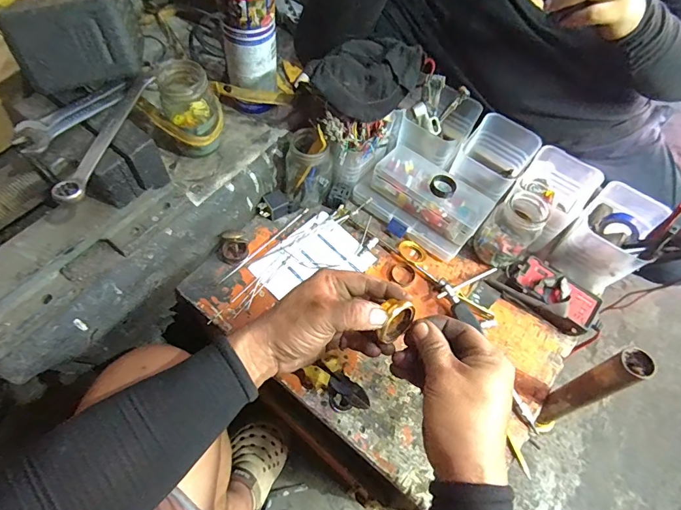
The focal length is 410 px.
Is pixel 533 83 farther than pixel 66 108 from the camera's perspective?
Yes

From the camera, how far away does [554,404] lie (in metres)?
0.49

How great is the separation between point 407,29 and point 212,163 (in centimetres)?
35.6

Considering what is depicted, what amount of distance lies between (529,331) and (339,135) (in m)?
0.35

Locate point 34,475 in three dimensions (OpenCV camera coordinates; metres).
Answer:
(-0.227, 0.163, 0.290)

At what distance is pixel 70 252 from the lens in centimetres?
41.8

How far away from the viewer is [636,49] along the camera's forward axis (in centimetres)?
52.4

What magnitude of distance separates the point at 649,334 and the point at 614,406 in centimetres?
22.9

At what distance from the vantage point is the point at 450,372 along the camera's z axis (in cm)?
34.3

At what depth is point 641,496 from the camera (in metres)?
0.91

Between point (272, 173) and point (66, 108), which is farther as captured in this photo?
point (272, 173)

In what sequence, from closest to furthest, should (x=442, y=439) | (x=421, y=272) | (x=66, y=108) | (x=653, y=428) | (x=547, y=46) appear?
(x=442, y=439) < (x=66, y=108) < (x=421, y=272) < (x=547, y=46) < (x=653, y=428)

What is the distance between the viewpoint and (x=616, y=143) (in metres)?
0.78

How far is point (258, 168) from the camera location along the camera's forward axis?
21.37 inches

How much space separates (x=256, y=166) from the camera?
542mm

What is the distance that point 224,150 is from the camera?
53.9 cm

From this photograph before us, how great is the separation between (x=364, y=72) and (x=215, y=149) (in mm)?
216

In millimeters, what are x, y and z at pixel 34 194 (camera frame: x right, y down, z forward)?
(-326, -64, 419)

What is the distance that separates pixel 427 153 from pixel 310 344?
14.51 inches

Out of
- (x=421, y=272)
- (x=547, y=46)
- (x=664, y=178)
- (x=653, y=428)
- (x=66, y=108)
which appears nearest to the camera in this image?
(x=66, y=108)

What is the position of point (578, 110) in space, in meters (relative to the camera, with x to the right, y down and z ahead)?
(0.403, -0.247, 0.720)

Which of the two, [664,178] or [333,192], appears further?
[664,178]

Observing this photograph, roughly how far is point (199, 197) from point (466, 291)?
0.37 meters
